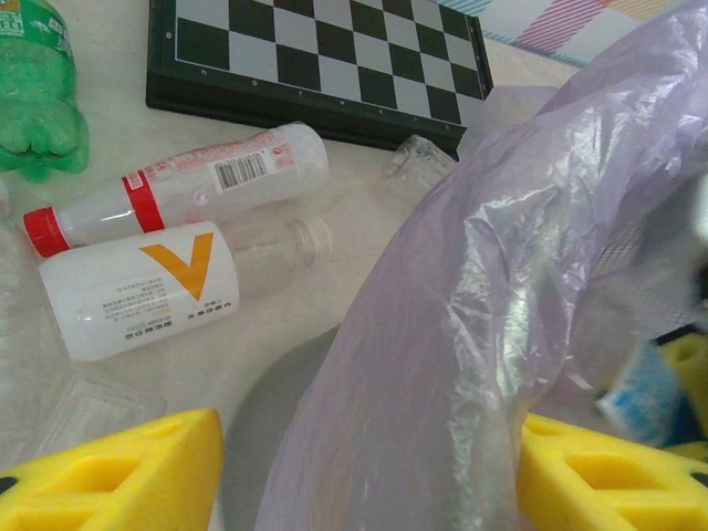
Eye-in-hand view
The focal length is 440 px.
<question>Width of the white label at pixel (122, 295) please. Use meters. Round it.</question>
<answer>About 0.06 meters across.</answer>
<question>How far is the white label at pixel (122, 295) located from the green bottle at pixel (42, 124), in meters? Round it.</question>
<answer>They're about 0.12 meters apart.</answer>
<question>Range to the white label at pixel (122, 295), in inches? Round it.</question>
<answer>Around 9 inches.</answer>
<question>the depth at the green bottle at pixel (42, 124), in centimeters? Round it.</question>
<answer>About 26 centimeters.</answer>
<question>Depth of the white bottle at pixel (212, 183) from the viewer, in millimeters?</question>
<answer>About 295 millimeters.</answer>
